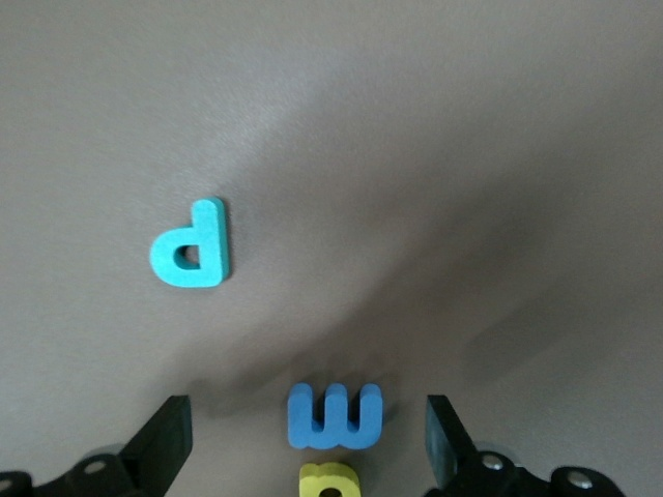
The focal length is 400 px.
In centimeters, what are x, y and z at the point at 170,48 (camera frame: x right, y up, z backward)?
(-5.6, 7.0, -13.7)

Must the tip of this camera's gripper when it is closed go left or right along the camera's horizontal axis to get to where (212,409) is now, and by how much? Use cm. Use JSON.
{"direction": "left", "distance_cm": 3.9}

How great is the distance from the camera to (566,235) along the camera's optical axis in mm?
150

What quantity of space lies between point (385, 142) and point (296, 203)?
1.52 inches

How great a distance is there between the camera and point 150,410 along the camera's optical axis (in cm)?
16.1

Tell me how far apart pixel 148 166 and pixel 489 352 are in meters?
0.147

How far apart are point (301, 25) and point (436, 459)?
6.02 inches

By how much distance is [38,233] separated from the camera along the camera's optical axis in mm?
148

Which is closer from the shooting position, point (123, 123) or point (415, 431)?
point (123, 123)

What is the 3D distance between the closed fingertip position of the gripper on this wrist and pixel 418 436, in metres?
0.046

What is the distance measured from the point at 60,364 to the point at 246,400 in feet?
0.243

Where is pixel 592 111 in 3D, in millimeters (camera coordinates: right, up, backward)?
(92, 51, -142)

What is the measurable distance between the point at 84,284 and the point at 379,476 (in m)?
0.141

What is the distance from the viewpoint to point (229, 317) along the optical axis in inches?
6.06

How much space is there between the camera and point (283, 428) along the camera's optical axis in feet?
0.535

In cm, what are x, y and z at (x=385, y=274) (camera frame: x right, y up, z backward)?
(1.9, -0.8, -15.2)

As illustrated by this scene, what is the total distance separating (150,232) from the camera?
0.148 metres

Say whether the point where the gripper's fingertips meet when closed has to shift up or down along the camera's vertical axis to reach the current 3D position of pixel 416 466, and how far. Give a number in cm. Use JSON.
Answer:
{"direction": "down", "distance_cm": 2.7}

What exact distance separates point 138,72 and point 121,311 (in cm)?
8.7

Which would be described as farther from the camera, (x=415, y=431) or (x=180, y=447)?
(x=415, y=431)

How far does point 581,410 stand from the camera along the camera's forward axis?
0.163 metres

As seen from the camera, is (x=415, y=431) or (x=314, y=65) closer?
(x=314, y=65)

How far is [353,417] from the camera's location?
6.42 inches

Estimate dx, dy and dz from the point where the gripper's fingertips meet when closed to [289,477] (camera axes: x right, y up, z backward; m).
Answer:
(-0.009, -0.032, -0.003)

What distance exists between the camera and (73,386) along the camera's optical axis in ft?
0.521
